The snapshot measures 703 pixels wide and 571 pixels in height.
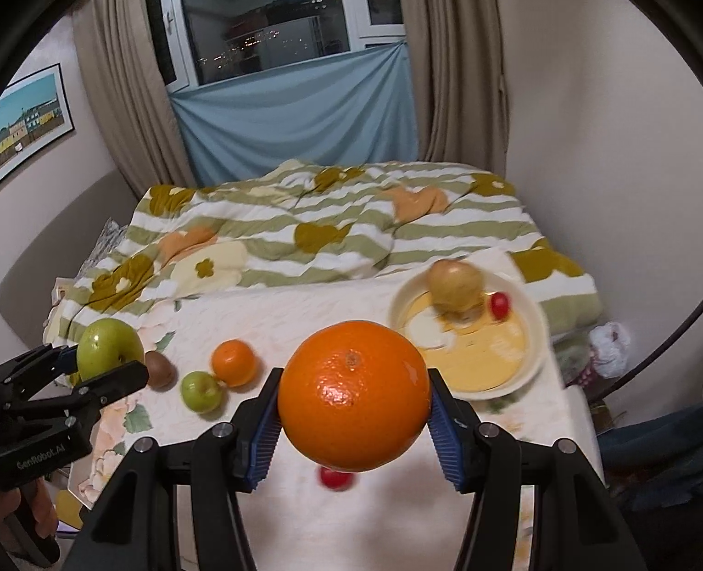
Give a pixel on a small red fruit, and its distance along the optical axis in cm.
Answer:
(500, 305), 31.8 cm

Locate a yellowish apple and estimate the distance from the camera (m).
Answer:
(456, 284), 0.303 m

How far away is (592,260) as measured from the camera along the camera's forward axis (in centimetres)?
64.4

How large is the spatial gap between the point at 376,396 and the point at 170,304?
50.6cm

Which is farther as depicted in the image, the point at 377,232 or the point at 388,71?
the point at 388,71

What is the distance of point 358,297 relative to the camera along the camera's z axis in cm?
39.7

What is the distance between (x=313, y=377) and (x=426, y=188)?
38.71 inches

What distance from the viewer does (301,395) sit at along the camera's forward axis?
0.085 metres

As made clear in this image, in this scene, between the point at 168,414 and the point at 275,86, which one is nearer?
the point at 168,414

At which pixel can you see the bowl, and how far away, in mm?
(534, 358), 255 mm

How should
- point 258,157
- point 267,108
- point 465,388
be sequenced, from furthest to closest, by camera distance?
point 258,157 > point 267,108 > point 465,388

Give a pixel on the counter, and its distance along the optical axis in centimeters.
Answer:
[399, 518], 18.8 centimeters

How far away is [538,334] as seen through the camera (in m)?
0.276

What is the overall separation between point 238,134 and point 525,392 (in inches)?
65.80

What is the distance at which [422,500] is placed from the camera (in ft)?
0.651

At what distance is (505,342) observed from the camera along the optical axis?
301mm

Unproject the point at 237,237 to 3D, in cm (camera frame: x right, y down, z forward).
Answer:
(-40.1, -17.5, 93.2)

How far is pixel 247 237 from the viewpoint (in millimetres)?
911

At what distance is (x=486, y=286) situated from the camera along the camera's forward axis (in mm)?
360

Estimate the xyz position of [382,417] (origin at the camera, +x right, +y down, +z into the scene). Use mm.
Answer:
(10, 41, 80)

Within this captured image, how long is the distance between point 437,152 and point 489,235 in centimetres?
73.8
